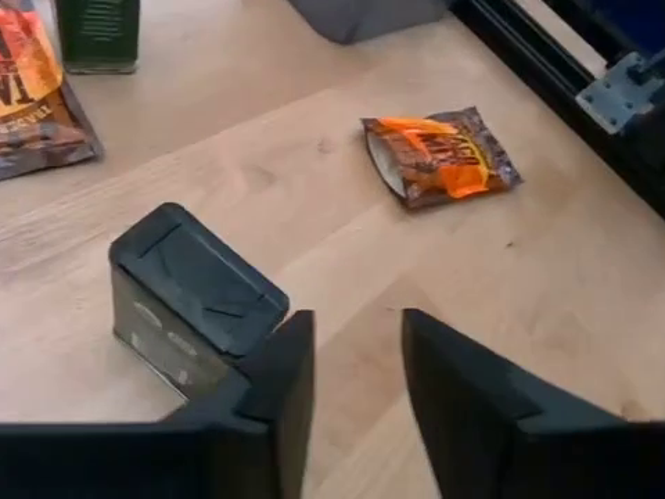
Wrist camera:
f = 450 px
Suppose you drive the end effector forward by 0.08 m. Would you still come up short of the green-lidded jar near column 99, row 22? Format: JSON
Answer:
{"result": true}
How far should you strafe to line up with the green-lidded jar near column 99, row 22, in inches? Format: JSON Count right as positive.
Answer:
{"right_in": -4.9}
